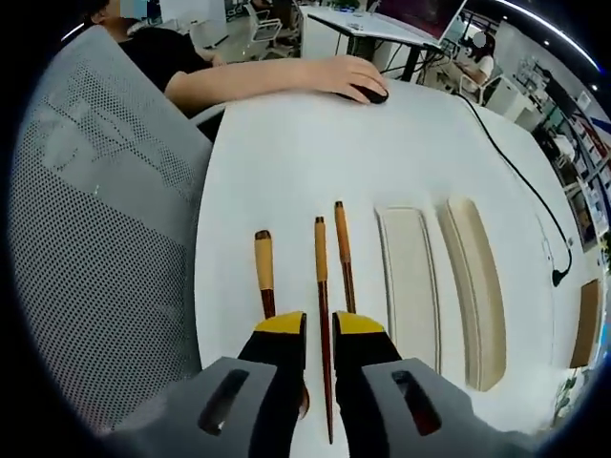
Of the case tray @ (409,286) and the spot at (230,101), nearest the camera position is the case tray @ (409,286).
Straight-line distance, the case tray @ (409,286) to the spoon @ (264,284): 5.2 inches.
The distance from the camera to the spoon @ (264,284) comes out to 6.4 inches.
The spot at (170,231) appears at a camera distance of 7.0 inches.
The depth of the spot at (392,230) is 7.7 inches.
The actual distance between the spot at (230,101) and the spot at (226,70) is close to 2.5 inches.
The distance between the lens and the spot at (226,70) is 9.9 inches.
